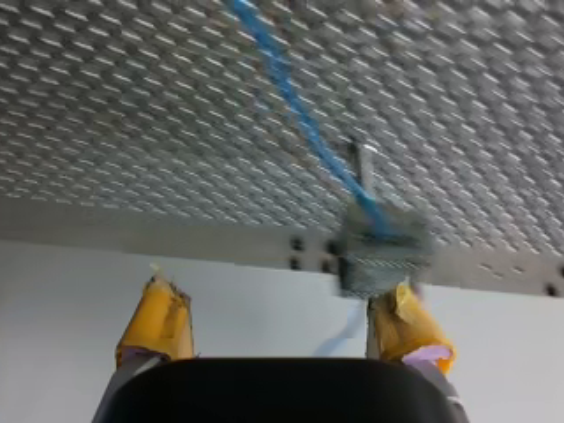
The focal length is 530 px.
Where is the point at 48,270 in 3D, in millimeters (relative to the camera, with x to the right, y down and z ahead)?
(-274, 69, 618)

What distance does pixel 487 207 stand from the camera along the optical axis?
16.79 inches

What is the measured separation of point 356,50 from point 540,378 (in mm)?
638

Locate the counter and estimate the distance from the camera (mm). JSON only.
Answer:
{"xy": [73, 133], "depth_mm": 386}

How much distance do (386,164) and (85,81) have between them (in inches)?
8.59

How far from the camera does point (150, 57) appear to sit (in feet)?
1.101

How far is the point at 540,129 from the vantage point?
36.7 cm

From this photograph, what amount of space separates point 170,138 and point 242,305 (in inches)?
10.88

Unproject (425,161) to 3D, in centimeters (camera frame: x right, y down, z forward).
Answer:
(10.5, -3.7, 39.3)

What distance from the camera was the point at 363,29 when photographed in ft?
1.038

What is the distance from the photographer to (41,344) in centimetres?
70.0

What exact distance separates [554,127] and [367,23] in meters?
0.153

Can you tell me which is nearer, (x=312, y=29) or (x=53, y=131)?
(x=312, y=29)

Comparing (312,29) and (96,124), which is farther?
(96,124)

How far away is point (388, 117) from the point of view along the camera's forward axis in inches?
14.33

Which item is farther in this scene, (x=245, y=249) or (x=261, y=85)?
(x=245, y=249)

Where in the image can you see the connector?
(383, 256)

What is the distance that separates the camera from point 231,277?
58.5 centimetres

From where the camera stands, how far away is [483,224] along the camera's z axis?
44.2 cm

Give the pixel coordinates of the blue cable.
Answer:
(293, 97)
